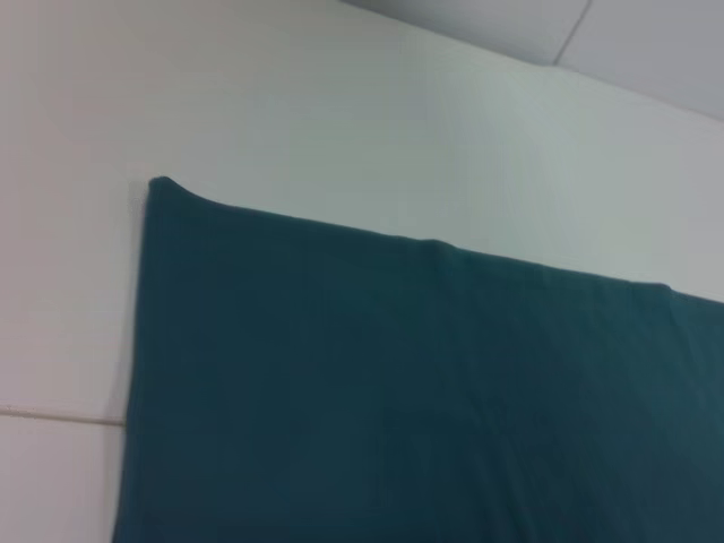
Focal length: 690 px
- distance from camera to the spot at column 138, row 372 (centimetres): 30.1
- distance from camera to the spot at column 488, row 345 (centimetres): 40.2
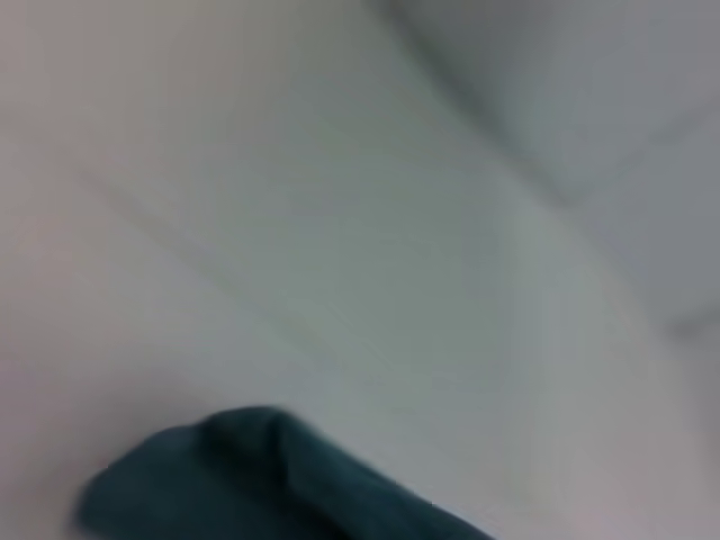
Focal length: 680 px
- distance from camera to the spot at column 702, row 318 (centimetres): 116.9
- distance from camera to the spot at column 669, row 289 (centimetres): 115.8
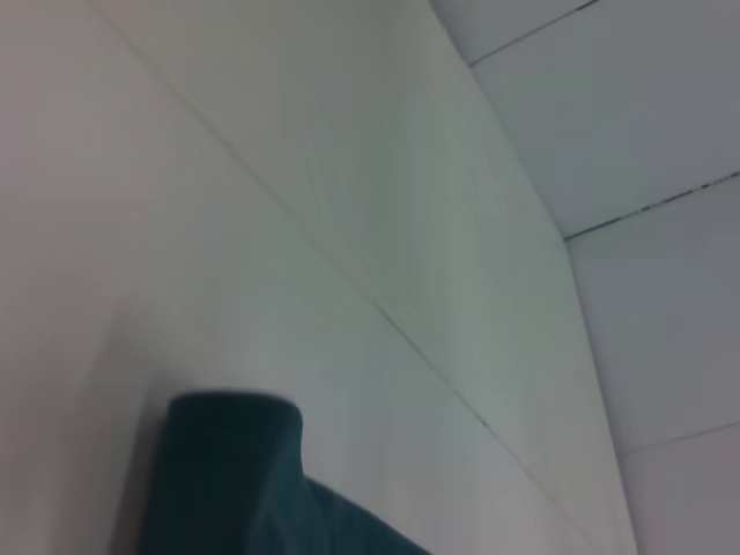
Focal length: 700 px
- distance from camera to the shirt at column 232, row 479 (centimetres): 21.9
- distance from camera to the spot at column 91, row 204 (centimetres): 23.7
